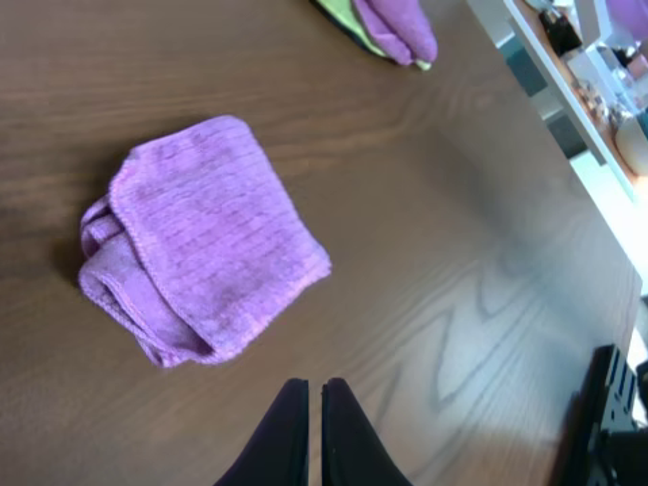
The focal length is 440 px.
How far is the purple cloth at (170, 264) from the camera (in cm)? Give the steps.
Physical span ≈ 12.9 cm
Edge pixels: (112, 316), (273, 174)
Span in pixels = sqrt((273 - 112)^2 + (316 - 174)^2) = 215 px
Distance = focal length * physical span / span in pixels = 440 * 12.9 / 215 = 26.4 cm
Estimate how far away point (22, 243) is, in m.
0.229
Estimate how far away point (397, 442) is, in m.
0.329
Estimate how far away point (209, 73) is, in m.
0.359
